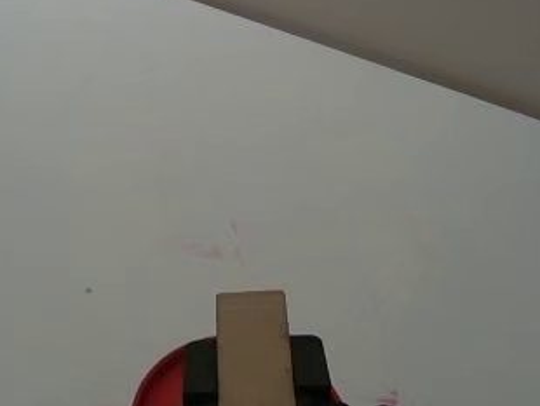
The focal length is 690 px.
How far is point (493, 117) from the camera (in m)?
0.384
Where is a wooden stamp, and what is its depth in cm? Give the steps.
Pixel: (255, 392)
Edge pixels: (218, 397), (295, 394)
Size in pixels = √((295 - 218)² + (397 - 394)²) = 77 px
Real size ≈ 1.7 cm
Depth = focal length · real size / size in pixels = 690 · 1.7 / 77 = 15.2 cm
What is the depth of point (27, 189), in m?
0.275
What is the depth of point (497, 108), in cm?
39.2
